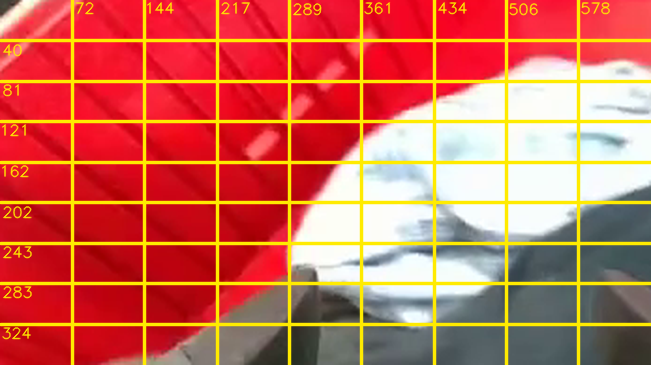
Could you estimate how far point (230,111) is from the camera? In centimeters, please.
Depth: 36.0 cm.
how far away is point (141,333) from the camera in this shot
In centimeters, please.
It's roughly 37.0 cm from the lens.
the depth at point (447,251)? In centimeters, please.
About 26.9 cm.
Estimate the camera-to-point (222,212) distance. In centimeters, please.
Roughly 37.8 cm.
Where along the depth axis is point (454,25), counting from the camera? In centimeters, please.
43.0 cm, roughly.
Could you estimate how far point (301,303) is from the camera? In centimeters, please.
It's 8.9 cm away.
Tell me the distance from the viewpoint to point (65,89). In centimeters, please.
I'd estimate 30.8 cm.
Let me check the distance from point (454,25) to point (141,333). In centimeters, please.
About 29.2 cm.
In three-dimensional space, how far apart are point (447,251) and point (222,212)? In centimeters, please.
The distance is about 16.0 cm.
